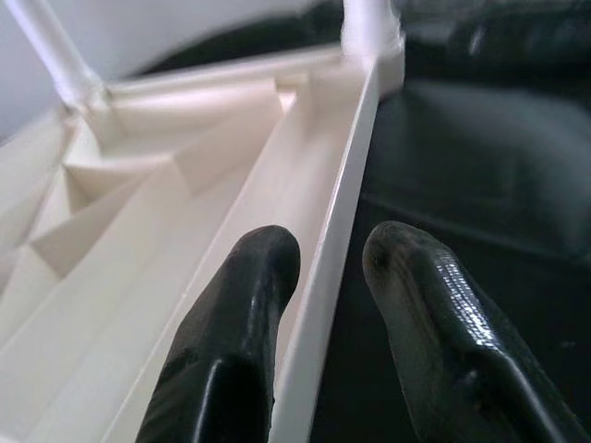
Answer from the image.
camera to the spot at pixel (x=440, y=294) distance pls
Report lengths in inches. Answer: 2.5 inches
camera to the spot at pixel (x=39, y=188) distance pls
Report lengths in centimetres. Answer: 26.5 centimetres
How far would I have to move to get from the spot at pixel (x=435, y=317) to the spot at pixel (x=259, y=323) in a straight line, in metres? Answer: 0.029 metres
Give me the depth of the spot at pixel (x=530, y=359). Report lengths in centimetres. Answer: 5.7 centimetres
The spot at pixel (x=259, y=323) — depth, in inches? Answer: 2.4 inches
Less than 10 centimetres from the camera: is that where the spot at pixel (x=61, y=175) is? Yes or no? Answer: no
